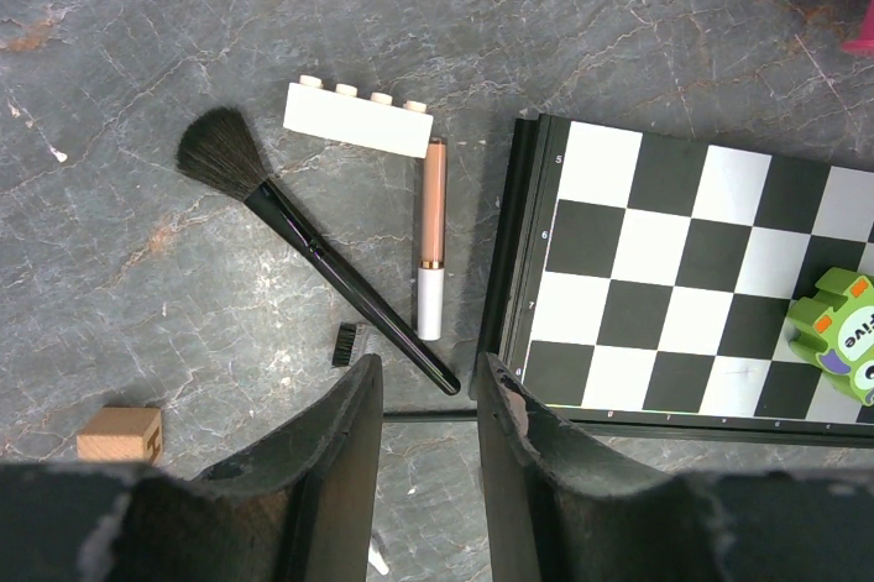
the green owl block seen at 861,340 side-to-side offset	right by 22.6 cm
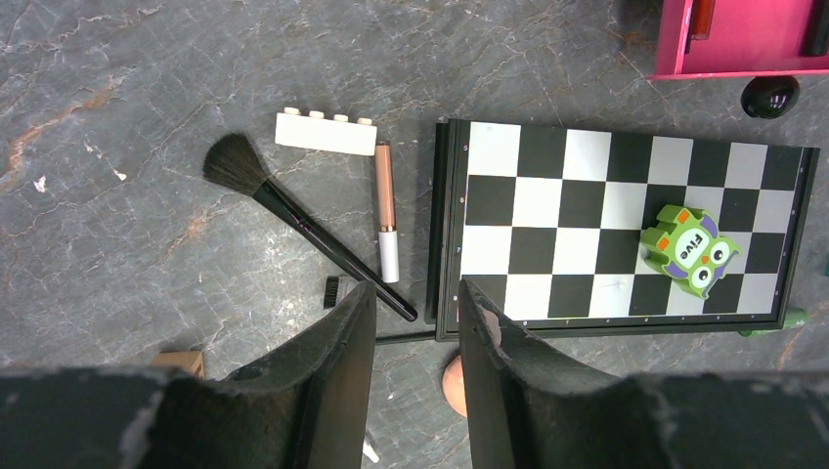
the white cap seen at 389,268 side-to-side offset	left by 2.1 cm
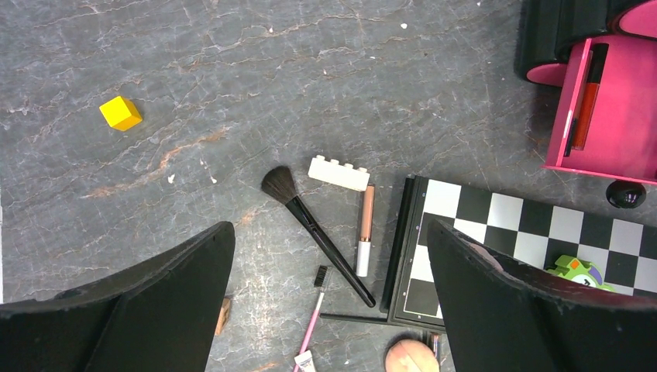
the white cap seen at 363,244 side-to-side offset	right by 3.6 cm
